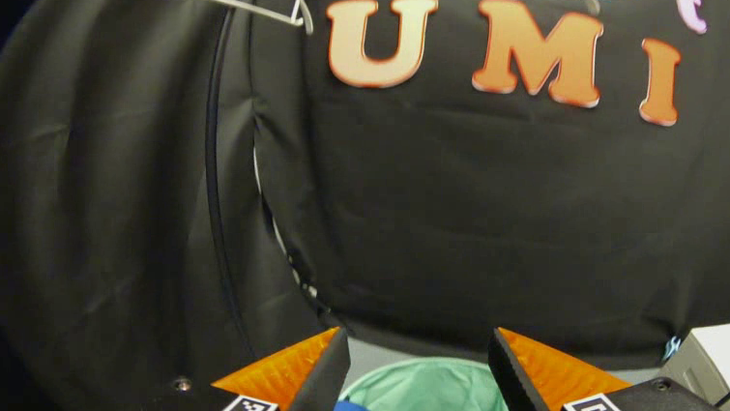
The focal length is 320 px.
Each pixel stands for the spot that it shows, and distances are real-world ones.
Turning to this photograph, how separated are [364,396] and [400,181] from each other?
2.068 ft

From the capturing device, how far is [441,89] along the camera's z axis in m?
0.729

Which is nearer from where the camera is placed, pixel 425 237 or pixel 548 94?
pixel 548 94

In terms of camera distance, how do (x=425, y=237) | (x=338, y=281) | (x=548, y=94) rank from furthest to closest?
(x=338, y=281) → (x=425, y=237) → (x=548, y=94)

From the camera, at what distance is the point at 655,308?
2.101 ft

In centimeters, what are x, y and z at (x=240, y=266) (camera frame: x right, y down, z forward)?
(-40.5, 21.7, 91.6)

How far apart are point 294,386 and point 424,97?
79.4 centimetres

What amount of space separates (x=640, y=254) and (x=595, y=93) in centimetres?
55.7

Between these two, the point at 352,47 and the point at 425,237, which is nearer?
the point at 352,47

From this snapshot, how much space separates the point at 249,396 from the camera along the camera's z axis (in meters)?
0.074

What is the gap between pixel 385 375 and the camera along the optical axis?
1.701ft

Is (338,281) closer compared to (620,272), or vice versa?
(620,272)

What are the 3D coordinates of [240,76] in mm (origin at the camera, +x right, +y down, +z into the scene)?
(-394, -425, 804)

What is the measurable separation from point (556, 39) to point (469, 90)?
28.7 cm

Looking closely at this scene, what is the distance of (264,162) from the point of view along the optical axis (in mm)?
941

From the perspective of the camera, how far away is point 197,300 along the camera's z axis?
746 millimetres

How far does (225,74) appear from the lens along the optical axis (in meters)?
0.753

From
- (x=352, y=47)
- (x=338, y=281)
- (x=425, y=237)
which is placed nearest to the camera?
(x=352, y=47)

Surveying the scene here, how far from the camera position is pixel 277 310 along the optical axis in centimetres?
101.3

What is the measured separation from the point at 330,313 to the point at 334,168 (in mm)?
666

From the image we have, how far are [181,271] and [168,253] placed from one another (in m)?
0.071

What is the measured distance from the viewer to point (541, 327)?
33.30 inches

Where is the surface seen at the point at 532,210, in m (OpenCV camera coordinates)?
(0.445, 0.017, 0.739)
